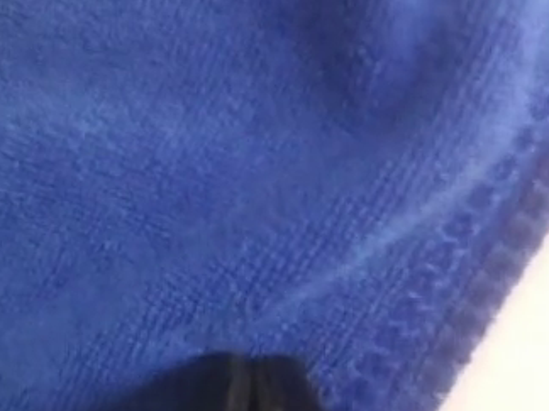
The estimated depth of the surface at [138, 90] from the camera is 0.113 m.
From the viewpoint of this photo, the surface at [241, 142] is 0.114 m away.
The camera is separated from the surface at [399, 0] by 0.110 m.
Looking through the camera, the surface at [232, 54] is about 0.113 m away.
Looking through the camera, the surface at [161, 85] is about 0.113 m away.
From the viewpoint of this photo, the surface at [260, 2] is 0.113 m away.
